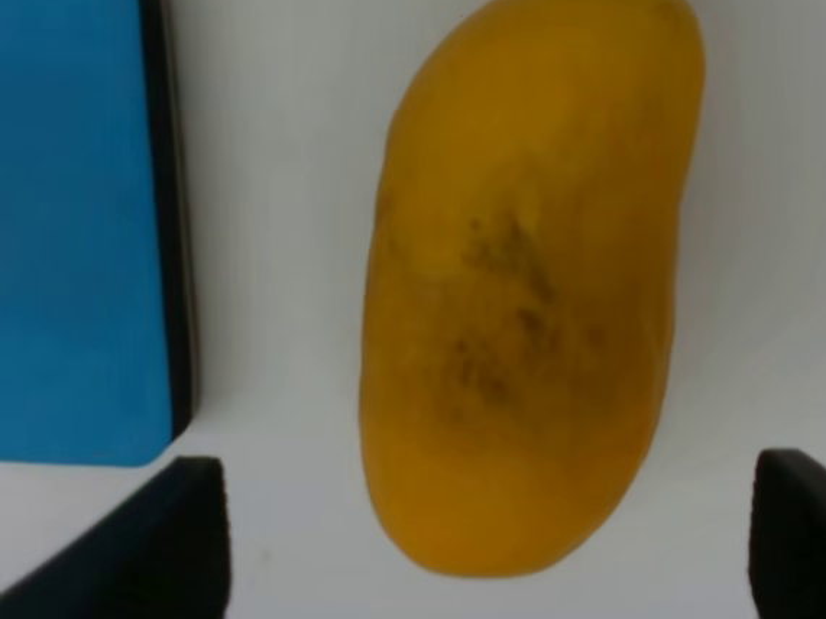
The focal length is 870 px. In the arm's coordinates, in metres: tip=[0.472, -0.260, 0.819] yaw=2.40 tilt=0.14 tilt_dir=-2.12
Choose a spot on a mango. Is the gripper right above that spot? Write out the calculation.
Mango: pixel (518, 314)
Spot straight below the gripper: (493, 403)
Gap right in the picture ≈ 0.004 m
Gap up in the picture ≈ 0.016 m
Picture right, in the arm's axes = (cos(yaw), sin(yaw)) = (cos(2.40), sin(2.40)) = (-0.737, 0.675)
Picture up, in the arm's axes = (-sin(yaw), cos(yaw)) = (-0.675, -0.737)
Move = gap right × picture right + gap up × picture up = 0.004 × (-0.737, 0.675) + 0.016 × (-0.675, -0.737) = (-0.014, -0.009) m
Goal = tip + move = (0.472, -0.260) + (-0.014, -0.009) = (0.458, -0.269) m
Length of the move = √((-0.014)² + (-0.009)²) = 0.017 m
Lined up (within 0.02 m)? 0.017 < 0.02, so yes
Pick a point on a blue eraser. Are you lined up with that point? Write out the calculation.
Blue eraser: pixel (94, 279)
Spot straight below the gripper: (493, 403)
Gap right in the picture ≈ -0.085 m
Gap up in the picture ≈ 0.012 m
Picture right, in the arm's axes = (cos(yaw), sin(yaw)) = (cos(2.40), sin(2.40)) = (-0.737, 0.675)
Picture up, in the arm's axes = (-sin(yaw), cos(yaw)) = (-0.675, -0.737)
Move = gap right × picture right + gap up × picture up = -0.085 × (-0.737, 0.675) + 0.012 × (-0.675, -0.737) = (0.055, -0.066) m
Goal = tip + move = (0.472, -0.260) + (0.055, -0.066) = (0.527, -0.326) m
Length of the move = √(0.055² + (-0.066)²) = 0.086 m
Lined up (within 0.02 m)? 0.086 ≥ 0.02, so no
